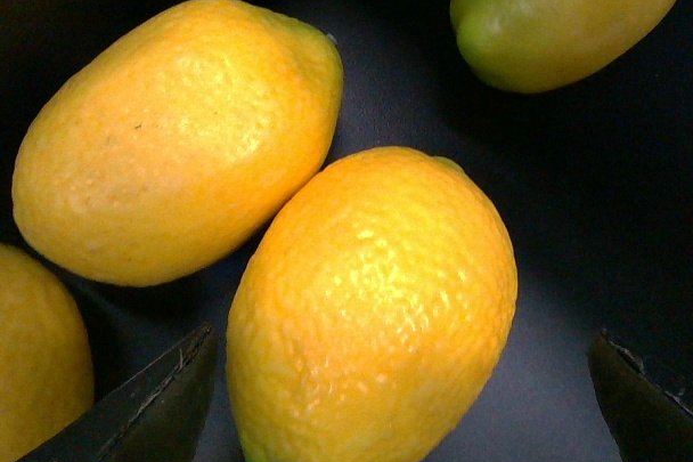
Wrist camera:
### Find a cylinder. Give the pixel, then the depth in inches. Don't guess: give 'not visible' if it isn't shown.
not visible

